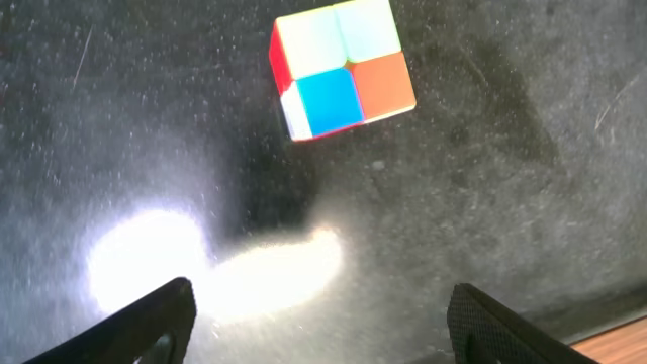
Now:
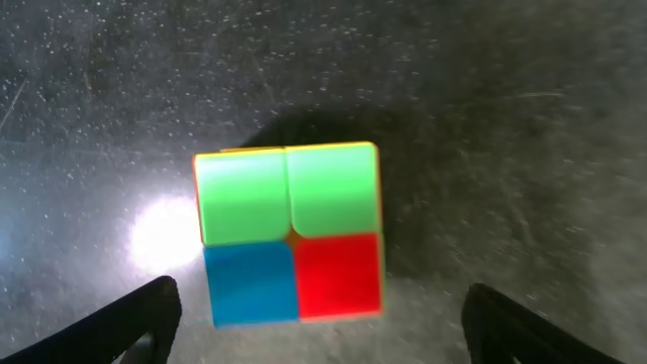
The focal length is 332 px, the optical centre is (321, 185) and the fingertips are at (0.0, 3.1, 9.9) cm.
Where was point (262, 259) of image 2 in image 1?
[334, 82]
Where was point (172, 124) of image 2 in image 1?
[218, 42]
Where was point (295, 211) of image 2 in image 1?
[348, 46]
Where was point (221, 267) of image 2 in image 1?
[310, 91]
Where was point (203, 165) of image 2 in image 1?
[283, 24]
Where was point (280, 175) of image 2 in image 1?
[334, 23]
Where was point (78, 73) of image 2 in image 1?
[134, 12]
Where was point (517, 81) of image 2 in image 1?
out of view
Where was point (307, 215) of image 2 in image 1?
[356, 47]
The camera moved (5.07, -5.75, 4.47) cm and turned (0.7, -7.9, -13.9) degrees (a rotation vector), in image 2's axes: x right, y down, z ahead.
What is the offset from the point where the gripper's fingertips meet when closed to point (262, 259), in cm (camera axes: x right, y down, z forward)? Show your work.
Match in image 1: (334, 82)
Lens distortion: small
Corrected for the turn = (334, 82) rotated by (-0.7, 7.9, 13.9) degrees = (404, 96)
Shift in y = 96 − 259 = -163 px
Pixels from centre = 96 − 185 = -89 px
Depth = (focal length × move down − pixels from centre × move ahead) ÷ shift = (332 × (-5.75) − (-89) × 4.47) ÷ (-163) = (-1909 − (-397.83)) ÷ (-163) = -1511.17 ÷ (-163) = 9.3 cm
Right of the camera = (x − centre x) × depth ÷ focal length = (262 − 321) × 9.3 ÷ 332 = -1.7 cm
Down from the camera = (y − centre y) × depth ÷ focal length = (259 − 185) × 9.3 ÷ 332 = 2.1 cm
Offset = (right, down, depth) − fingertips = (-1.7, 2.1, 9.3) − (0.0, 3.1, 9.9) = (-1.7, -1.0, -0.6) cm
Between the fingers? maybe
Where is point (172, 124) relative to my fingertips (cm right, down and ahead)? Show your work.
Match in image 1: (218, 42)
Lens distortion: small
Corrected for the turn = (218, 42) rotated by (-0.7, 7.9, 13.9) degrees = (302, 36)
Shift in x = 302 − 172 = 130 px
Pixels from centre = 302 − 321 = -19 px
Depth = (focal length × move right − pixels from centre × move ahead) ÷ shift = (332 × 5.07 − (-19) × 4.47) ÷ 130 = (1683.24 − (-84.93)) ÷ 130 = 1768.17 ÷ 130 = 13.6 cm
Right of the camera = (x − centre x) × depth ÷ focal length = (172 − 321) × 13.6 ÷ 332 = -6.1 cm
Down from the camera = (y − centre y) × depth ÷ focal length = (124 − 185) × 13.6 ÷ 332 = -2.5 cm
Offset = (right, down, depth) − fingertips = (-6.1, -2.5, 13.6) − (0.0, 3.1, 9.9) = (-6.1, -5.6, 3.7) cm
Between the fingers? no
